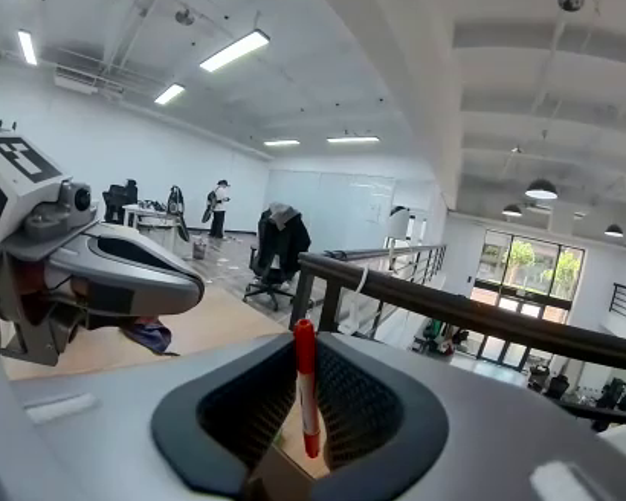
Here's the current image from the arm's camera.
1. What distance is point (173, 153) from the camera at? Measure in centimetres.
444 cm
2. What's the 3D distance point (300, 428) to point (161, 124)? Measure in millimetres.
5850 mm
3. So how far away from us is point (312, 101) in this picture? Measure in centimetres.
404 cm
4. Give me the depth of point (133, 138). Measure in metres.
3.74 m
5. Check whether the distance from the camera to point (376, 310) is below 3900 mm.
yes
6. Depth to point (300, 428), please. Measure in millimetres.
401 mm
